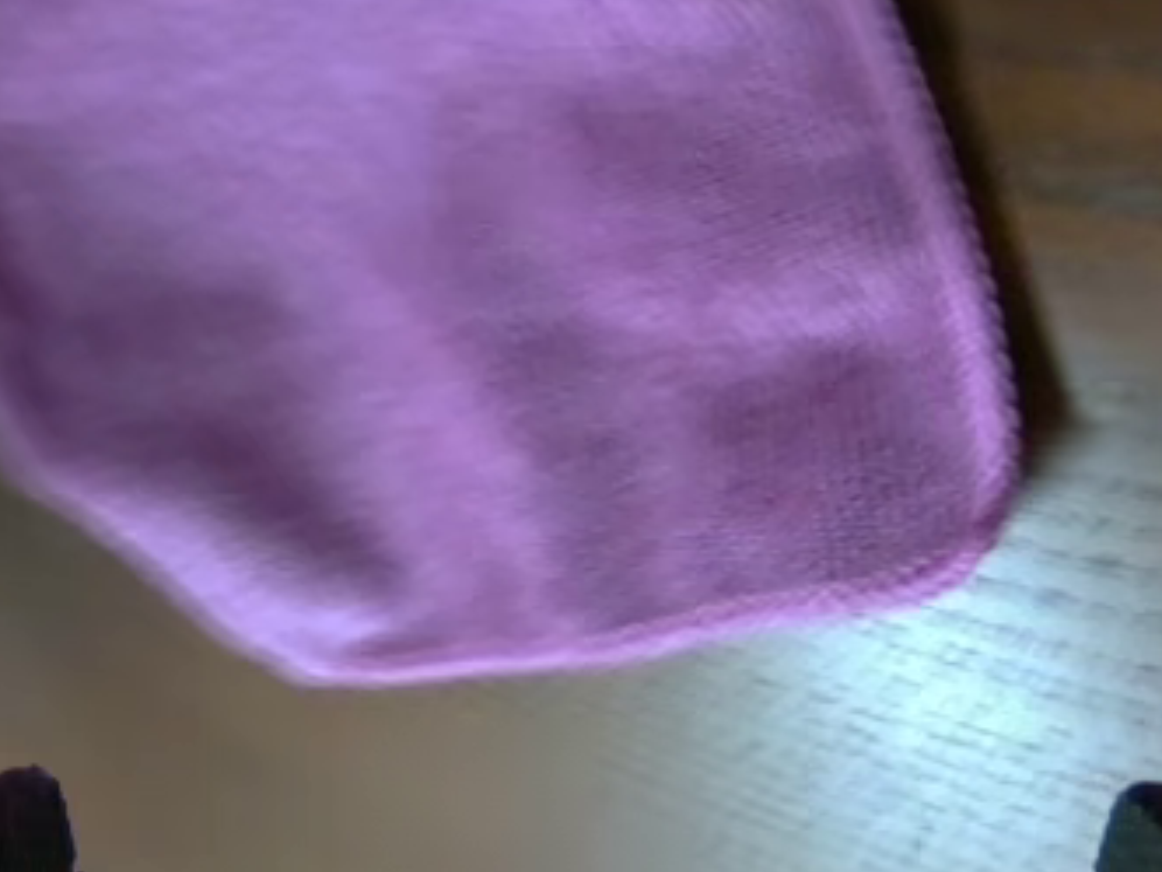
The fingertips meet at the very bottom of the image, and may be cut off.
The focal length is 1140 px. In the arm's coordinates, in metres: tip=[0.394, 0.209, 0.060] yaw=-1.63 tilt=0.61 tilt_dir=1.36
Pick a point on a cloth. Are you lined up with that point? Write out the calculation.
Cloth: at (362, 159)
Spot straight below the gripper: (849, 600)
Offset right in the image ≈ -0.084 m
Offset up in the image ≈ 0.048 m
Image right, in the arm's axes = (cos(yaw), sin(yaw)) = (cos(-1.63), sin(-1.63)) = (-0.059, -0.998)
Image up, in the arm's axes = (-sin(yaw), cos(yaw)) = (0.998, -0.059)
Move = offset right * image right + offset up * image up = -0.084 * (-0.059, -0.998) + 0.048 * (0.998, -0.059) = (0.053, 0.081) m
Target = tip + move = (0.394, 0.209) + (0.053, 0.081) = (0.447, 0.290) m
Distance to move = sqrt(0.053^2 + 0.081^2) = 0.097 m
Lined up (within 0.02 m)? 0.097 >= 0.02, so no
